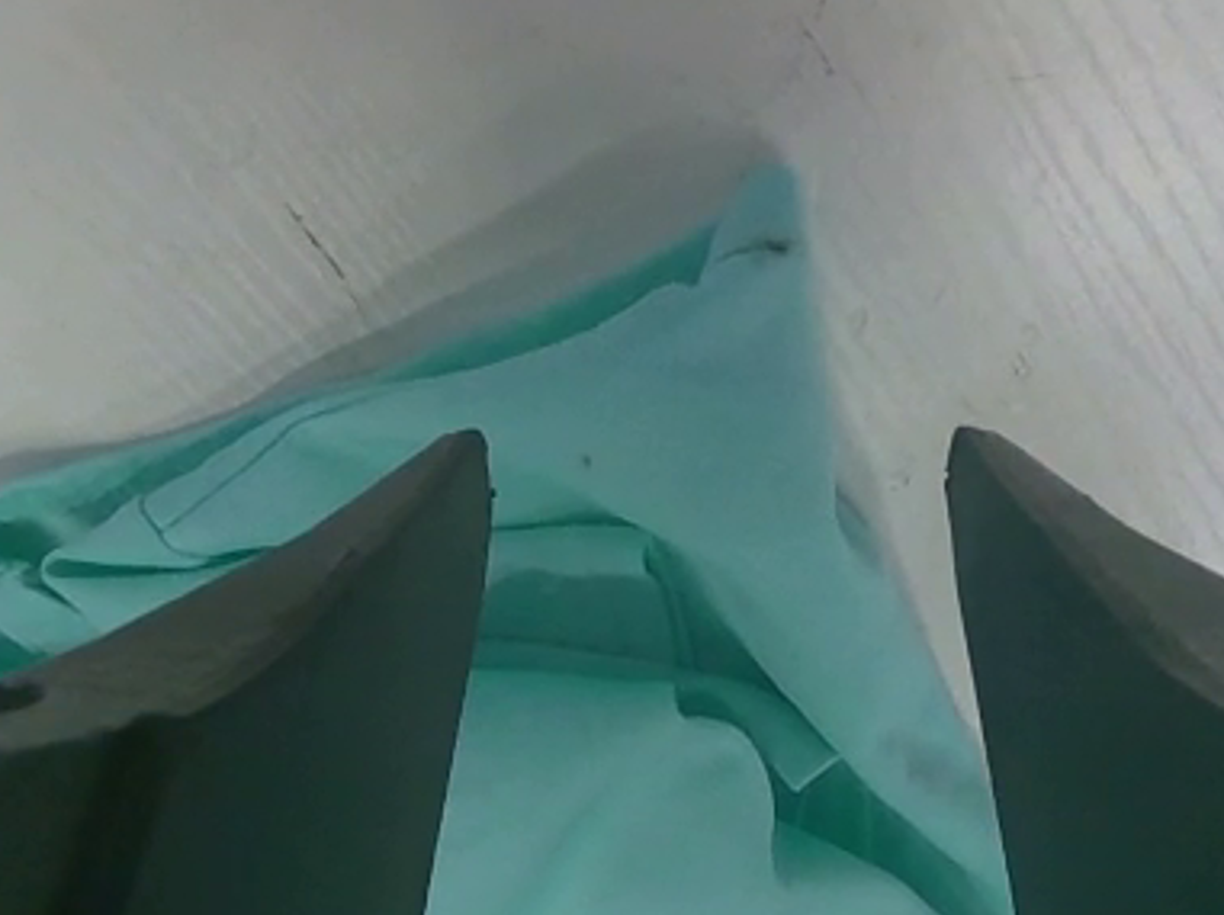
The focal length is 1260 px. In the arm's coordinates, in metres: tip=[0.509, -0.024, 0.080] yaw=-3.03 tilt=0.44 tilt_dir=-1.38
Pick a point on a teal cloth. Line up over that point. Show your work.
Teal cloth: at (718, 845)
Where the gripper would land: (726, 330)
Offset right in the image ≈ -0.002 m
Offset up in the image ≈ -0.094 m
Image right, in the arm's axes = (cos(yaw), sin(yaw)) = (cos(-3.03), sin(-3.03)) = (-0.994, -0.111)
Image up, in the arm's axes = (-sin(yaw), cos(yaw)) = (0.111, -0.994)
Move = offset right * image right + offset up * image up = -0.002 * (-0.994, -0.111) + (-0.094) * (0.111, -0.994) = (-0.008, 0.094) m
Target = tip + move = (0.509, -0.024) + (-0.008, 0.094) = (0.501, 0.070) m
Length of the move = sqrt((-0.008)^2 + 0.094^2) = 0.094 m
Lined up already (within 0.02 m)? 0.094 >= 0.02, so no
